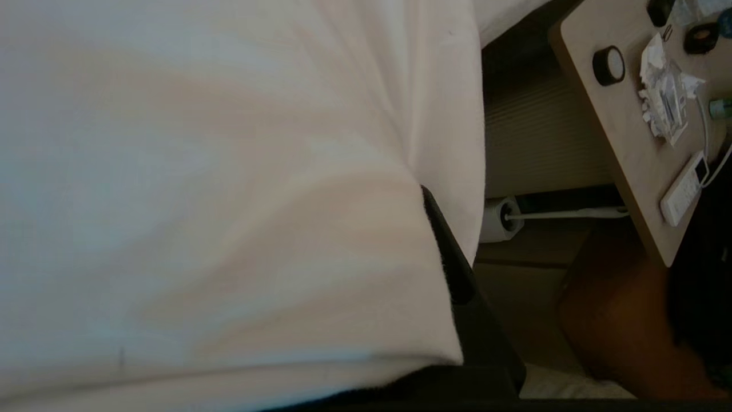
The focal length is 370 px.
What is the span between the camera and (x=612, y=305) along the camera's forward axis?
0.693 meters

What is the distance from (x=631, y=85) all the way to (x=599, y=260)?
37.6cm

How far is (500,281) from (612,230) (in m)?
0.289

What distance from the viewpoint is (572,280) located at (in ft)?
2.604

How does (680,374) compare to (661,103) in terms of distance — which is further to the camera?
(680,374)

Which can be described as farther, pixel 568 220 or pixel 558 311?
pixel 568 220

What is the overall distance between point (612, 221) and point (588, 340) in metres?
0.304

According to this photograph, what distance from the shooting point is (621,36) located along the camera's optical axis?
59.3cm

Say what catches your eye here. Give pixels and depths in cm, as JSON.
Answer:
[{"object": "cluttered tabletop", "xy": [635, 172], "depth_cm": 59.3}]

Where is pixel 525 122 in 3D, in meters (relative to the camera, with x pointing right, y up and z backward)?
(0.337, 0.183, -0.782)

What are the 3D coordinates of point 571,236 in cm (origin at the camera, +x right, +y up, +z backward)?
(50.3, -6.9, -90.4)

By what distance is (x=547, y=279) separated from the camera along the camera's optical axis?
838 mm

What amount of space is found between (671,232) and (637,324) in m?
0.187

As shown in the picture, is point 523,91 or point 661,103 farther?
point 523,91

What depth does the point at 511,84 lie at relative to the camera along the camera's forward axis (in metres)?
0.759

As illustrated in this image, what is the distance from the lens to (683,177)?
0.652 metres

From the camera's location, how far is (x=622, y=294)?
69.8 cm

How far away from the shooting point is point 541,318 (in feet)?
2.686
